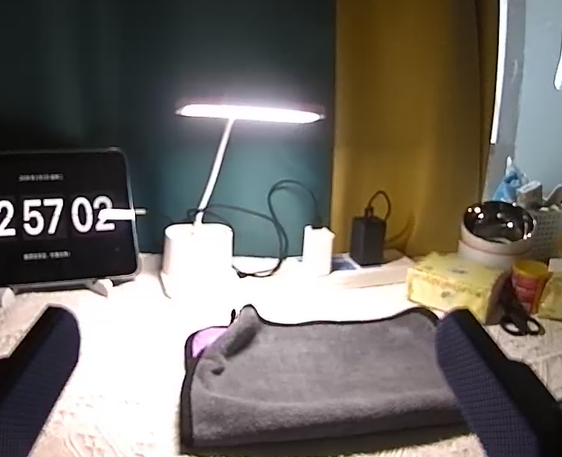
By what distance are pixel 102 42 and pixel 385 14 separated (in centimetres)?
40.5

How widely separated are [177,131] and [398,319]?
15.15 inches

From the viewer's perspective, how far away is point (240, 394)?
386 millimetres

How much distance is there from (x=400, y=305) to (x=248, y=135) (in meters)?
0.311

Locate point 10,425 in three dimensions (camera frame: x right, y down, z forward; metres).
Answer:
(-0.051, 0.039, 0.071)

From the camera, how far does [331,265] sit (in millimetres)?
627

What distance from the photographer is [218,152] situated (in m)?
0.621

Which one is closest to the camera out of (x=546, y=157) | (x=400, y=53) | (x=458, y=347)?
(x=458, y=347)

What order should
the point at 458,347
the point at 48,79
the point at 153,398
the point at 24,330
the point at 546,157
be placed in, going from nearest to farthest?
1. the point at 458,347
2. the point at 153,398
3. the point at 24,330
4. the point at 48,79
5. the point at 546,157

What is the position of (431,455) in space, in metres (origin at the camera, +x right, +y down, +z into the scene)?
(0.127, 0.190, 0.332)

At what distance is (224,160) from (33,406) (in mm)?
560

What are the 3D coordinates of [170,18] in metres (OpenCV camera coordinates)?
(-0.145, -0.276, 0.546)

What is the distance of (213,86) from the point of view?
58.9cm

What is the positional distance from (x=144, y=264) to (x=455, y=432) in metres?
0.476

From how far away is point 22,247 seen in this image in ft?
1.665

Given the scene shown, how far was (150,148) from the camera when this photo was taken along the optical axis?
0.616 metres

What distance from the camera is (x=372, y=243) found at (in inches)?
25.49

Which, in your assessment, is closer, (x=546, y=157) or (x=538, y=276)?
(x=538, y=276)

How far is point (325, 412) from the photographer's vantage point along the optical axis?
35.1 cm

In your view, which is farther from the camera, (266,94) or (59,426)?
(266,94)

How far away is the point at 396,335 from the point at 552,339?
21.4 centimetres

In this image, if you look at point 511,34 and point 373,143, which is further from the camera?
point 511,34

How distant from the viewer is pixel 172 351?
45.2cm
